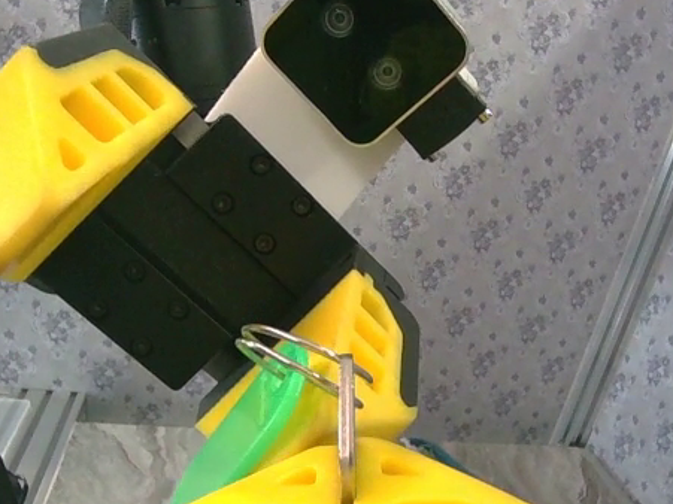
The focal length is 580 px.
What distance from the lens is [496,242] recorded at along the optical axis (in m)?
0.786

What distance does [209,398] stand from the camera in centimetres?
16.1

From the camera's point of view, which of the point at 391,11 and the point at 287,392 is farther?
the point at 391,11

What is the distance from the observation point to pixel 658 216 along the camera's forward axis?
0.789 m

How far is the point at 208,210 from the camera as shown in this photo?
0.525ft

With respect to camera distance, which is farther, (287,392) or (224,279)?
(224,279)

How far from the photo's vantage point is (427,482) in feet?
0.250

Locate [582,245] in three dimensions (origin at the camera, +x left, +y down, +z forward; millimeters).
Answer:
(-345, -9, 812)

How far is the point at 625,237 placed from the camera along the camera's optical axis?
82.0 cm

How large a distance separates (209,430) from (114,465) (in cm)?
59.1

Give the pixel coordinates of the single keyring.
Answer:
[345,401]

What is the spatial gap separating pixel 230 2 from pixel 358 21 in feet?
0.321

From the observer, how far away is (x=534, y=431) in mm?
927

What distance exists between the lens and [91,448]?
0.675 m

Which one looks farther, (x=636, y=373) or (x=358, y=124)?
(x=636, y=373)

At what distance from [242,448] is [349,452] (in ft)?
0.137

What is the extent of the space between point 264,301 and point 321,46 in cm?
7.2

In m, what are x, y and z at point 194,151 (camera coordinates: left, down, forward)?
(0.038, -0.027, 0.157)
